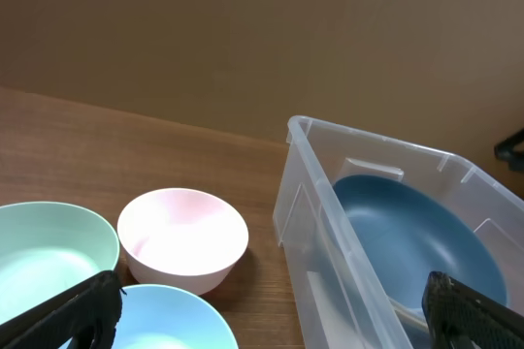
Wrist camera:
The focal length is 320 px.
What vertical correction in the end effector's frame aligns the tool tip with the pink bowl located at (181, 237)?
For the arm to point straight at the pink bowl located at (181, 237), its up/down shift in gripper coordinates is 139 mm down.

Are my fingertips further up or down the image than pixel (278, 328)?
The fingertips are further up in the image.

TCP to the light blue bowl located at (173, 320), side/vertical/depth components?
Estimate: 77 mm left, 132 mm down and 95 mm forward.

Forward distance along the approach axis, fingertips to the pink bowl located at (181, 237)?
About 205 mm.

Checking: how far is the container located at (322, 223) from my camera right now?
253 mm, roughly.

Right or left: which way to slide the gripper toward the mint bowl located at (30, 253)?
The mint bowl located at (30, 253)? left.

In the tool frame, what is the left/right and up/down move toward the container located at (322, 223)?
The alignment correction needed for the container located at (322, 223) in the gripper's frame is 39 mm right and 74 mm down.

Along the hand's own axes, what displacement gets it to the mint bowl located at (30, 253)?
In the gripper's frame, the offset from the fingertips to the mint bowl located at (30, 253) is 212 mm left, 109 mm down and 143 mm forward.

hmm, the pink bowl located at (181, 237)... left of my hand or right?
Left, no doubt.

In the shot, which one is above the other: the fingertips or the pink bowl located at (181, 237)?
In the shot, the pink bowl located at (181, 237) is above the fingertips.

